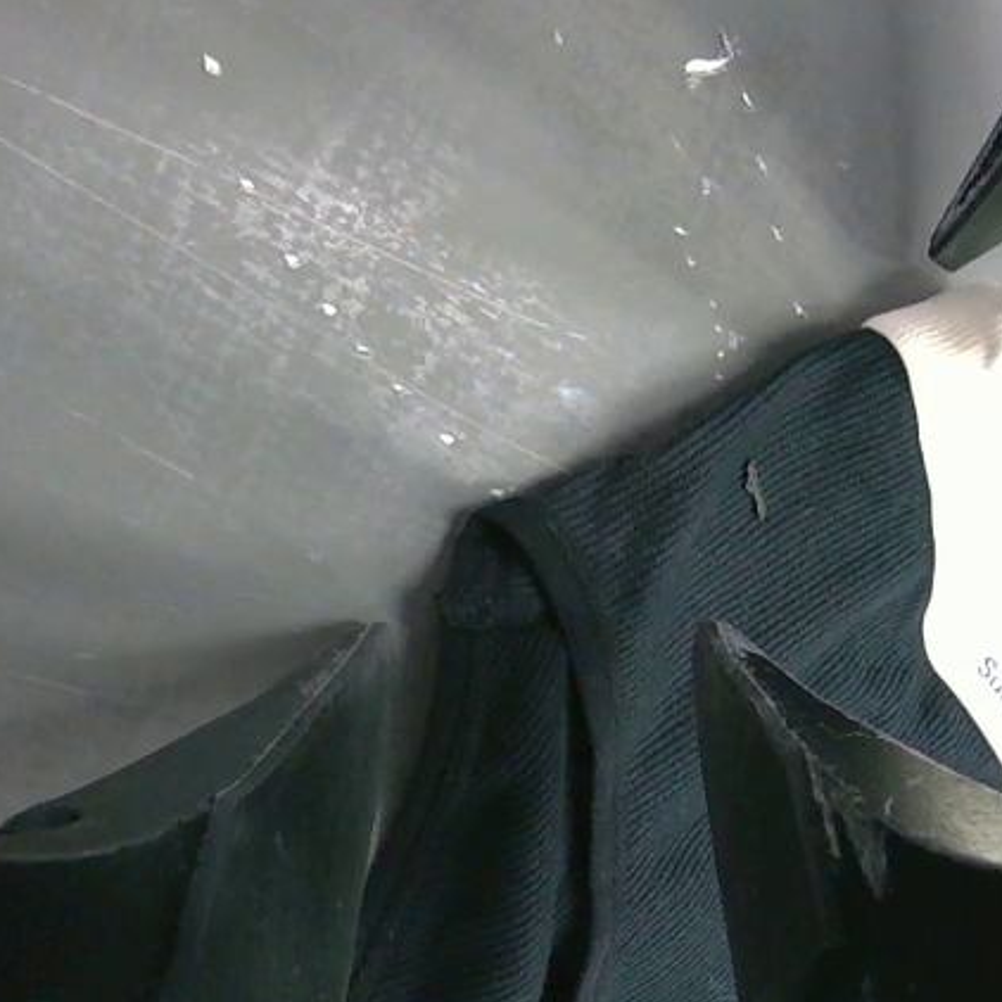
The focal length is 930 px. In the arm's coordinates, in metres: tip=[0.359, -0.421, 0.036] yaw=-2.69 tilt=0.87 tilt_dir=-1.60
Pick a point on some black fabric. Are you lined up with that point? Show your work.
Black fabric: pixel (544, 955)
Where the gripper would land if lowered straight down: (521, 640)
Gap right in the picture ~ 0.005 m
Gap up in the picture ~ -0.059 m
Picture right, in the arm's axes = (cos(yaw), sin(yaw)) = (cos(-2.69), sin(-2.69)) = (-0.900, -0.436)
Picture up, in the arm's axes = (-sin(yaw), cos(yaw)) = (0.436, -0.900)
Move = gap right * picture right + gap up * picture up = 0.005 * (-0.900, -0.436) + (-0.059) * (0.436, -0.900) = (-0.030, 0.051) m
New position = tip + move = (0.359, -0.421) + (-0.030, 0.051) = (0.329, -0.370) m
Distance to move = sqrt((-0.030)**2 + 0.051**2) = 0.059 m
Lined up (within 0.02 m)? 0.059 >= 0.02, so no
